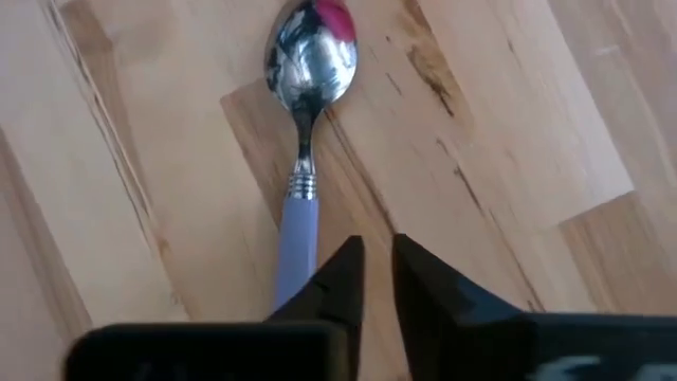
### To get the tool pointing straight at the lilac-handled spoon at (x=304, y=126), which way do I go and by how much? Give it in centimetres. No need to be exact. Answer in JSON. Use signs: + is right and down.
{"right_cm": -3, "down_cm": -3}

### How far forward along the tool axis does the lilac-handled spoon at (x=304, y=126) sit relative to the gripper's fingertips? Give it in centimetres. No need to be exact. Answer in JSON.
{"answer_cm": 3}

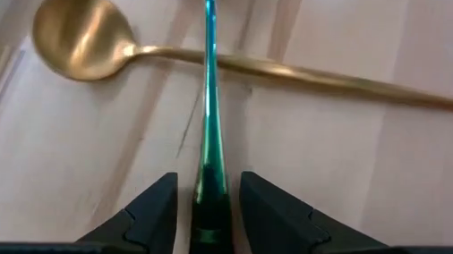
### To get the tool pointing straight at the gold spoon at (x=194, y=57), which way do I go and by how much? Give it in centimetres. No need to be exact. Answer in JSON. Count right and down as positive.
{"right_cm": -1, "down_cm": -4}

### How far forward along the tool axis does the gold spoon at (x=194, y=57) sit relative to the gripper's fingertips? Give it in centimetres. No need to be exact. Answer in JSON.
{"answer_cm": 3}

